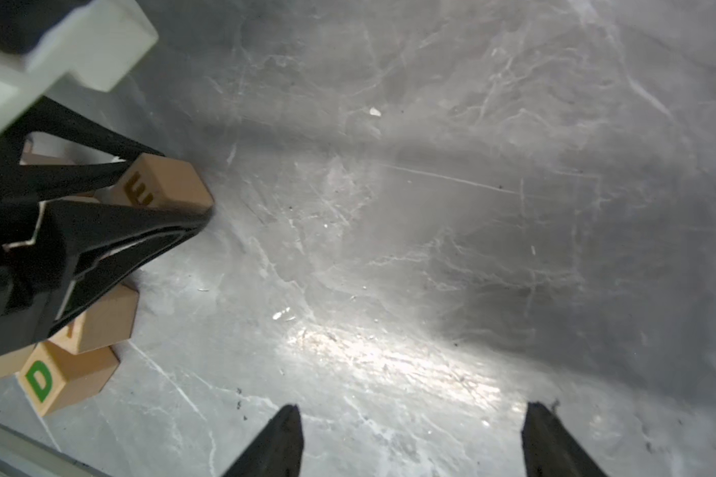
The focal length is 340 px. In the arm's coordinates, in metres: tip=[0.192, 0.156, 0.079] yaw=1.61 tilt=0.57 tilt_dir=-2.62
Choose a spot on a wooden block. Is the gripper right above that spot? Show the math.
Wooden block: pixel (58, 377)
Going straight down, the gripper lands at: (448, 345)
Error right in the image ≈ -0.218 m
Error up in the image ≈ -0.027 m
Image right, in the arm's axes = (cos(yaw), sin(yaw)) = (cos(1.61), sin(1.61)) = (-0.039, 0.999)
Image up, in the arm's axes = (-sin(yaw), cos(yaw)) = (-0.999, -0.039)
Move = error right × image right + error up × image up = -0.218 × (-0.039, 0.999) + (-0.027) × (-0.999, -0.039) = (0.035, -0.217) m
New position = tip + move = (0.192, 0.156) + (0.035, -0.217) = (0.227, -0.061) m
Length of the move = √(0.035² + (-0.217)²) = 0.220 m
Lined up (within 0.02 m)? 0.220 ≥ 0.02, so no
